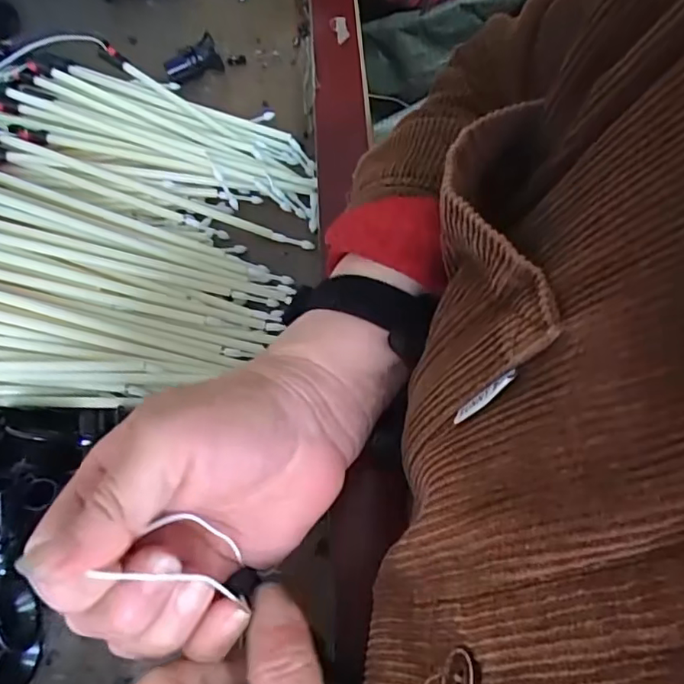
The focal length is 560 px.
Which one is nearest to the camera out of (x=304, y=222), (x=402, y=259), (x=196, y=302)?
(x=402, y=259)

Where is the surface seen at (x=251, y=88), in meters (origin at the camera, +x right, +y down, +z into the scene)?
(-0.075, -0.209, 0.462)

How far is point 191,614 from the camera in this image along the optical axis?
0.193 meters

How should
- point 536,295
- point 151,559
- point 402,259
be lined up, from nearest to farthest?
point 536,295, point 151,559, point 402,259

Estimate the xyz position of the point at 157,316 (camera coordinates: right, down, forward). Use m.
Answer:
(-0.110, -0.015, 0.333)

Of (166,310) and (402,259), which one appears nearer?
(402,259)

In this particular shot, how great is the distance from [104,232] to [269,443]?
0.214 metres

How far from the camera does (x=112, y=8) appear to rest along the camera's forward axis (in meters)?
0.513

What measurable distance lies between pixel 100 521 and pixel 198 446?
0.037 meters

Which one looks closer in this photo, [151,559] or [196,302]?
[151,559]

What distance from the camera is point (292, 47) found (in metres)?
0.479

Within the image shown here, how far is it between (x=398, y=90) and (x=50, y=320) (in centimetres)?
63.4

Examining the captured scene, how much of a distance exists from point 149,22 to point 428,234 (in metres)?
0.420

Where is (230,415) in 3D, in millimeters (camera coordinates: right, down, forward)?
(-39, 25, 194)

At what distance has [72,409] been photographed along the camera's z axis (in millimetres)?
312

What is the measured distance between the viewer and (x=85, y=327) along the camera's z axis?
0.318 metres

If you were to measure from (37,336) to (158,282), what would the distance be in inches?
2.86

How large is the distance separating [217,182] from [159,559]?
27.4 cm

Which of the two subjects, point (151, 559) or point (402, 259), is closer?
point (151, 559)

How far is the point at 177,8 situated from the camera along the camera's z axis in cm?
50.7

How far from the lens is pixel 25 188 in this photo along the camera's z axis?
34.7 cm

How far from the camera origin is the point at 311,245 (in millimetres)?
382

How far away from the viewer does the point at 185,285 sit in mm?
346
